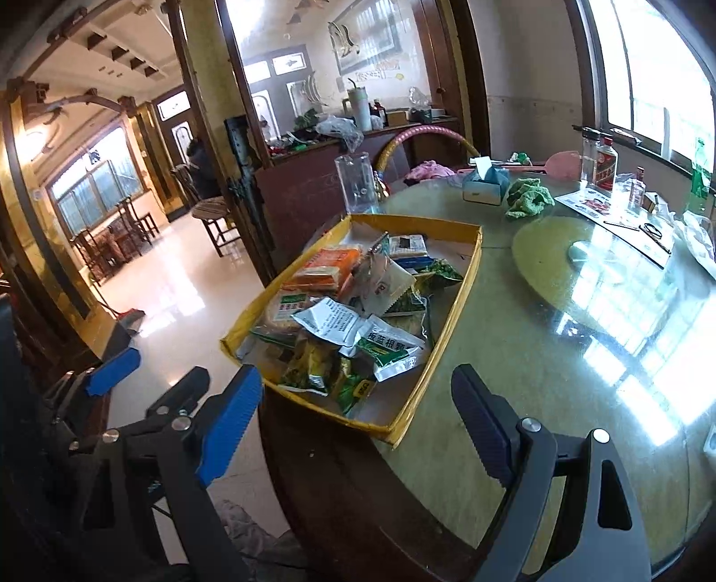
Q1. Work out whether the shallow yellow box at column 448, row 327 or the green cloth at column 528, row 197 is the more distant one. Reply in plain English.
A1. The green cloth sits farther back.

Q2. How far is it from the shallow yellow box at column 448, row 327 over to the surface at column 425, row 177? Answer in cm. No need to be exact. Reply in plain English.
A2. Around 61 cm.

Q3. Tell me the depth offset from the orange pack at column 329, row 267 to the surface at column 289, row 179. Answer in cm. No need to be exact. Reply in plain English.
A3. 91 cm behind.

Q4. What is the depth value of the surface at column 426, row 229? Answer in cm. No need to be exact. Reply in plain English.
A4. The surface at column 426, row 229 sits about 41 cm away.

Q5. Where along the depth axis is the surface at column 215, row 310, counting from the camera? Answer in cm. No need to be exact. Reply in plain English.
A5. The camera is 173 cm from the surface at column 215, row 310.

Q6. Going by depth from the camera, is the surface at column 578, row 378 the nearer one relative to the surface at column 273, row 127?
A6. Yes

